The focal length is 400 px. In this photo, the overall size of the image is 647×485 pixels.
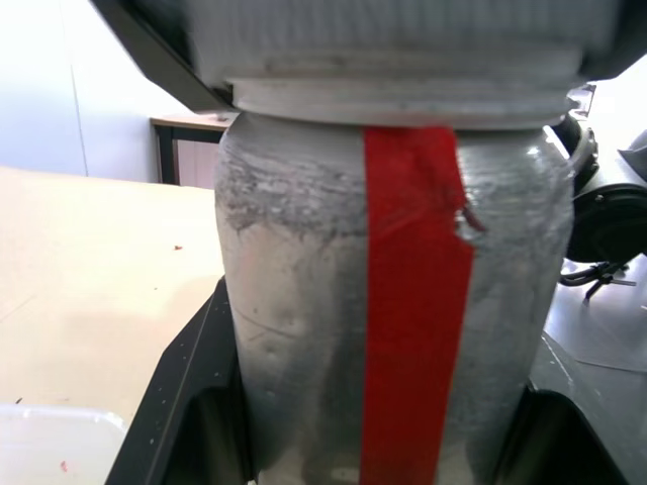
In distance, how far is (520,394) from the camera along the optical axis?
60 mm

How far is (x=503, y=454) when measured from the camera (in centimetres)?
6.5

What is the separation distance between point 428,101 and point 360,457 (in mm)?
52

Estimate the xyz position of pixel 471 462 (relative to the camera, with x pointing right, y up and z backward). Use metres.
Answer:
(0.023, -0.034, -0.061)

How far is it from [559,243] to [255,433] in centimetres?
5.6

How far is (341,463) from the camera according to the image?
0.060 metres

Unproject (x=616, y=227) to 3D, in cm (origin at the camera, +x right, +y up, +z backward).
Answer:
(16.7, 0.9, -22.5)

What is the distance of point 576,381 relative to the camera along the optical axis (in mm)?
60

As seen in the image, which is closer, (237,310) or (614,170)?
(237,310)

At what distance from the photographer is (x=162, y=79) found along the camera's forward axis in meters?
0.062

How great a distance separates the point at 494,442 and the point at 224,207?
0.055 meters

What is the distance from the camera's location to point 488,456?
0.063m

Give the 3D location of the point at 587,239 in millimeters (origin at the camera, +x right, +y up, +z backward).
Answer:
(155, 2, -232)

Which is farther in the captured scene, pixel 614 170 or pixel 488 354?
pixel 614 170

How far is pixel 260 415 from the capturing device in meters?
0.061

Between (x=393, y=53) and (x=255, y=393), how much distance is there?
5.2 centimetres

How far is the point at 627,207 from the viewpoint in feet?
0.736

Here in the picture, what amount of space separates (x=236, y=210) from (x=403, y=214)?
0.078 feet

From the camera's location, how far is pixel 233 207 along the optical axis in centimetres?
5.8

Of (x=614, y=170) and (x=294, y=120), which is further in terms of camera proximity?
(x=614, y=170)
